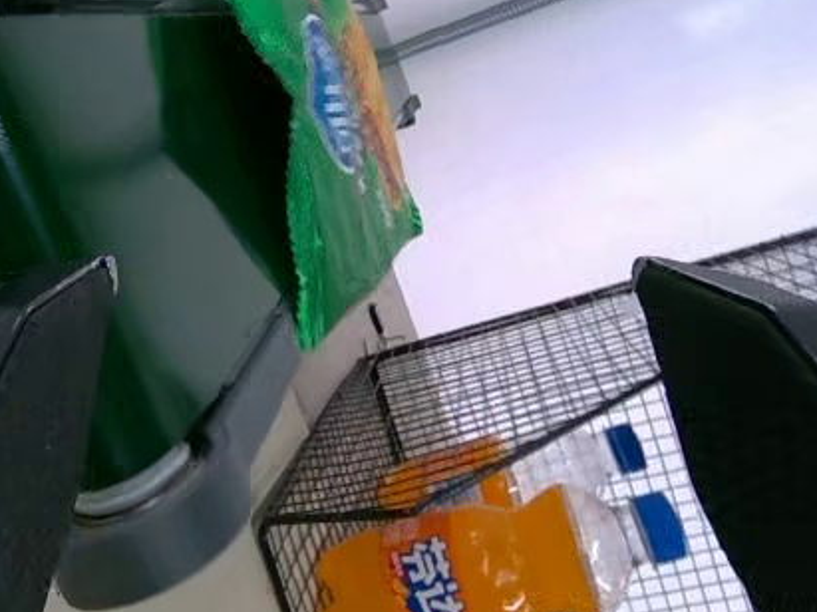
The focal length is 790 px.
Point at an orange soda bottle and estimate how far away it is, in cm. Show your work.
Pixel: (436, 585)
Edge pixels: (321, 610), (682, 533)
Span in pixels = √((682 − 321)² + (610 − 533)²) = 369 px
Physical span ≈ 16.4 cm
Distance from the camera = focal length × physical span / span in pixels = 790 × 16.4 / 369 = 35.1 cm
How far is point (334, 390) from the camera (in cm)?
50.7
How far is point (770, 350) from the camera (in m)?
0.076
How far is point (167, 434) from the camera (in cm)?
13.0
